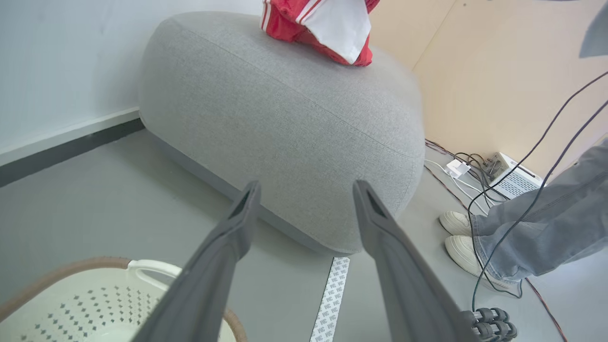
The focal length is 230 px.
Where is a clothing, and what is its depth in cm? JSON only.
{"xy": [327, 33], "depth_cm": 40.2}
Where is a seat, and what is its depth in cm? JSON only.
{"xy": [285, 119], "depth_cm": 36.9}
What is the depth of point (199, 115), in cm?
40.9
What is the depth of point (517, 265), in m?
0.60
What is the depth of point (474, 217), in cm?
77.2
